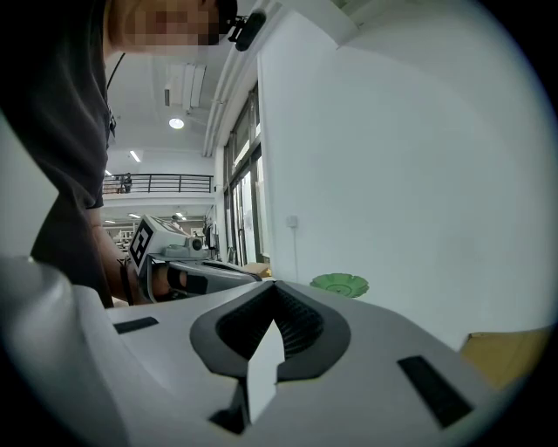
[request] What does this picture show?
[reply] It shows a gripper's-eye view of a bright indoor room, with a person on the left and a white wall on the right.
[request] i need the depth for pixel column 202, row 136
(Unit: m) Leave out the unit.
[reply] 5.14
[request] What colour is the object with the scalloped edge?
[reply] It is green.
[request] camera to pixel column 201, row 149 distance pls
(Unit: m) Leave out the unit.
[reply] 5.24
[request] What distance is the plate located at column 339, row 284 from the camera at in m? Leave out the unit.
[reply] 0.38
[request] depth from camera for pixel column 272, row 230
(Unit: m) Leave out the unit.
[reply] 1.27
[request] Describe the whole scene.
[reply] A gripper fills the lower part of this wide-angle view, with a person in a dark top standing on the left beside another device that has a black-and-white square marker on it. A green object with a scalloped edge lies beyond the gripper, in front of a plain white wall. Further back are tall windows, ceiling lights and an upper level with a railing.
